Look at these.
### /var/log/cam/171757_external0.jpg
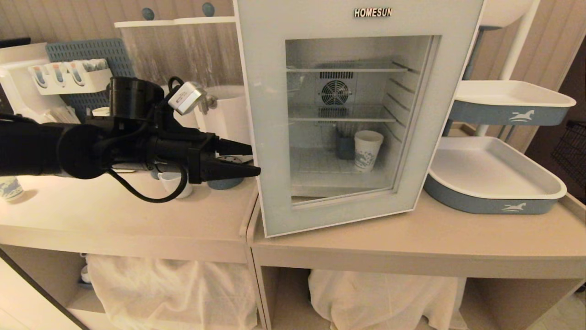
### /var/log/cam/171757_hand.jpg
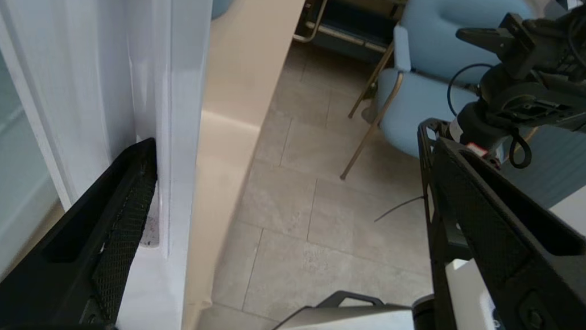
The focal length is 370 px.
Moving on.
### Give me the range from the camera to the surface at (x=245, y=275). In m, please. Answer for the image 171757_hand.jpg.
1.29 m

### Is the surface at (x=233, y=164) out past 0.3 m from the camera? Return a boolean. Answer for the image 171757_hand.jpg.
True

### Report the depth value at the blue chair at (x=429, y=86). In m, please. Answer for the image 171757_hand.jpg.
1.70 m

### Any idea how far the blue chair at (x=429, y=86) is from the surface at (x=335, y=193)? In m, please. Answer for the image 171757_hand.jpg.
0.64 m

